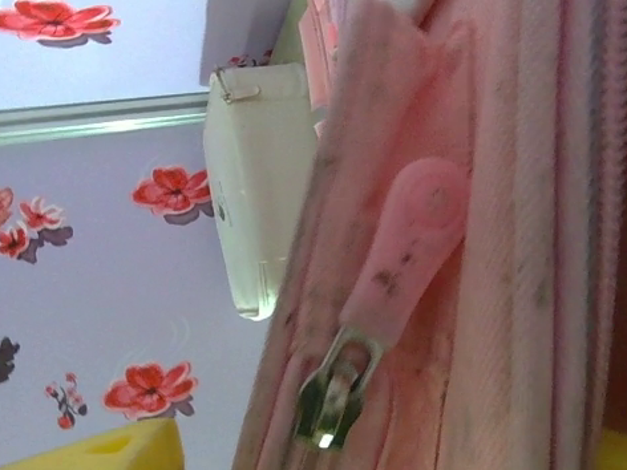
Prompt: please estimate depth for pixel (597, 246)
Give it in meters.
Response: 0.063

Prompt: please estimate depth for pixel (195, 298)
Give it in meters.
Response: 0.727

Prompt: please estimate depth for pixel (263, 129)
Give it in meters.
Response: 0.499

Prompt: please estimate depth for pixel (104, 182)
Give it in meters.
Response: 0.722

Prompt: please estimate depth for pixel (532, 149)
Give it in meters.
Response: 0.063

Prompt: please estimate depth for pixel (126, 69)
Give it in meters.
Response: 0.636

